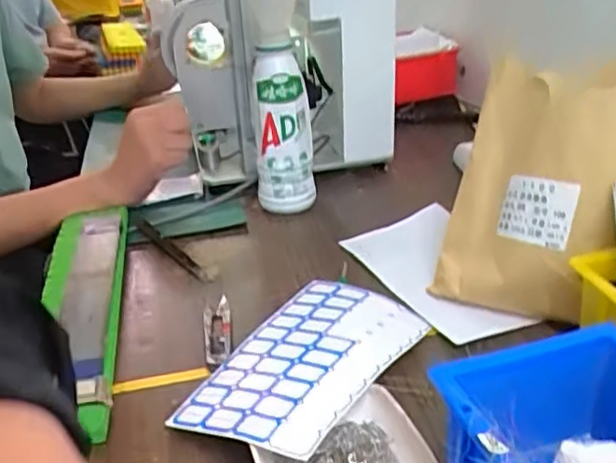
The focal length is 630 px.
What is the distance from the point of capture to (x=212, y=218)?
733 millimetres

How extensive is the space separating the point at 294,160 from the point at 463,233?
0.24 m

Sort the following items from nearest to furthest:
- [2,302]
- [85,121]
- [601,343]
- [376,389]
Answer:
[2,302] → [601,343] → [376,389] → [85,121]

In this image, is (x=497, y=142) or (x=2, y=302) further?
(x=497, y=142)

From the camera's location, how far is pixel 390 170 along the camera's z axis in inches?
32.45

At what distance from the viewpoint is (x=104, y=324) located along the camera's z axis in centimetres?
52.0

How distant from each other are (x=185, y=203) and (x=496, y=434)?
549 mm

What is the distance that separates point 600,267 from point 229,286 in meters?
0.32

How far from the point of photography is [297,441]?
0.38 metres

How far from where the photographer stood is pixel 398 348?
47.1 centimetres

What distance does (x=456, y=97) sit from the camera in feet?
3.38

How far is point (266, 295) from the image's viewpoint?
0.62 metres

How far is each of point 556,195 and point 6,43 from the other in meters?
1.04

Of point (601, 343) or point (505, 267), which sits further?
point (505, 267)

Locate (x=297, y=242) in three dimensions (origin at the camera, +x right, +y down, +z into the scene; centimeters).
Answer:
(-1.1, 1.1, 66.9)

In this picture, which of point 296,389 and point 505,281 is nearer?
point 296,389

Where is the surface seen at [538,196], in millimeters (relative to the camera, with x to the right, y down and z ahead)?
(179, -27, 499)

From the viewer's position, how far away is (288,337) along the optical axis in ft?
1.63

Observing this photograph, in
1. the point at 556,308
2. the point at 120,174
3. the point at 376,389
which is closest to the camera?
the point at 376,389

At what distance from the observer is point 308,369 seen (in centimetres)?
44.9

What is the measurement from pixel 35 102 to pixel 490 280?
1.06 metres

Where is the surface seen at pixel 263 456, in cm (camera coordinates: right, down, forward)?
(-2.7, 13.8, 38.4)

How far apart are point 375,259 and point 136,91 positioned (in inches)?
28.89
